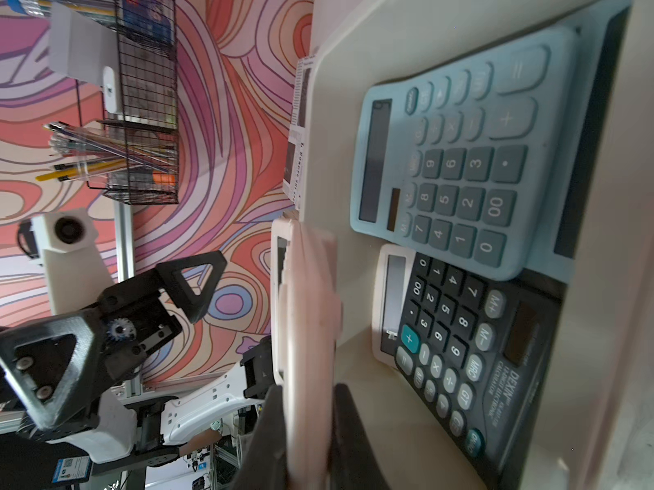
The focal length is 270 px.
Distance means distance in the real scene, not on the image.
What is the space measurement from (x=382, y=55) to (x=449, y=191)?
11.3 centimetres

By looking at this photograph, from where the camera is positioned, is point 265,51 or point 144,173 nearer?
point 144,173

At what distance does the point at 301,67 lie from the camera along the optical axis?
53.7cm

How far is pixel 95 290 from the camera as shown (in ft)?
0.79

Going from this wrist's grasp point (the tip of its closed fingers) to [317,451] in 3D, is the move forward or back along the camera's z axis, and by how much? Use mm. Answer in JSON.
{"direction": "back", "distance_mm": 27}

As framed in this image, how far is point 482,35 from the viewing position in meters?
0.17

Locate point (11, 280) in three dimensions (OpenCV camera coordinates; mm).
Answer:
(-620, 65, 508)

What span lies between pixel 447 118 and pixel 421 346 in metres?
0.16

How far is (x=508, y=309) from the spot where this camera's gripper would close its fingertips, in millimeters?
133

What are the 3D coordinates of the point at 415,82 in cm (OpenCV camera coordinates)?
(6.7, -11.7, 21.4)

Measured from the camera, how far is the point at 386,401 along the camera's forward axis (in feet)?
0.81

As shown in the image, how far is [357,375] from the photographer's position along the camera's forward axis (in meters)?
0.27

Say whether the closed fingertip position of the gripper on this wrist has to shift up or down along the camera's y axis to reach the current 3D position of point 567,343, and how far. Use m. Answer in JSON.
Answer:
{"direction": "up", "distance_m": 0.024}

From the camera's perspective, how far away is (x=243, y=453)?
6.6 cm

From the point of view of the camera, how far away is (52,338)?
175 millimetres

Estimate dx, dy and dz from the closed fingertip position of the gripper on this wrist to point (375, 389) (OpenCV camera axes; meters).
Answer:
(0.049, 0.076, 0.165)

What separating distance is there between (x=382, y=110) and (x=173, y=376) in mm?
793

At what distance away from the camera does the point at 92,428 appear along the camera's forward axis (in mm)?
288

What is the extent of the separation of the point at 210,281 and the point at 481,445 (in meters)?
0.24

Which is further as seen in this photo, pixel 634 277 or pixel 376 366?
pixel 376 366

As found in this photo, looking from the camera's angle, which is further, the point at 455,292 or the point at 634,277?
the point at 455,292

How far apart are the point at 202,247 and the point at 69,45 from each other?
0.41 m

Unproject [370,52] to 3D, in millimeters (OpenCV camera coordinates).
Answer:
(33, -138, 213)

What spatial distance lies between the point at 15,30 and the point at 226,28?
0.35m

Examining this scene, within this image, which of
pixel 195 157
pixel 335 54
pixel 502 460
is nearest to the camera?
pixel 502 460

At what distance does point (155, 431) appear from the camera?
0.45 m

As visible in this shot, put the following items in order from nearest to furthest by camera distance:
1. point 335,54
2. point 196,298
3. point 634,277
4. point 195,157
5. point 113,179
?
1. point 634,277
2. point 335,54
3. point 196,298
4. point 113,179
5. point 195,157
